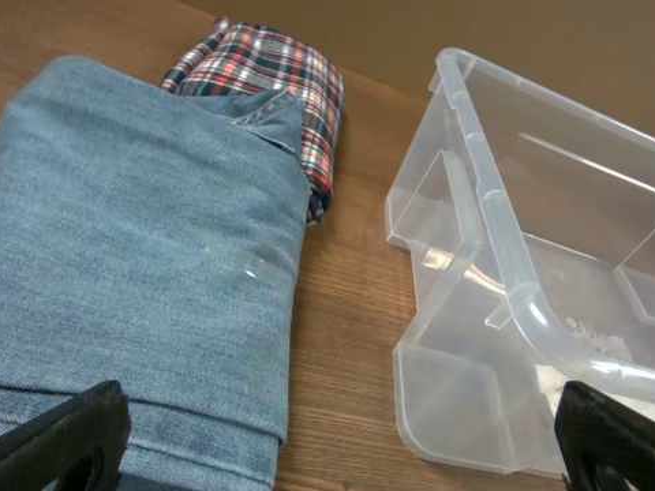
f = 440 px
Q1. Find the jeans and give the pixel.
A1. x=113, y=273

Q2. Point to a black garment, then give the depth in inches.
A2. not visible

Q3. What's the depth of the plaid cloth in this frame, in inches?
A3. 14.4

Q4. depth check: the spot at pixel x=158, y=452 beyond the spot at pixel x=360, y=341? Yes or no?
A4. no

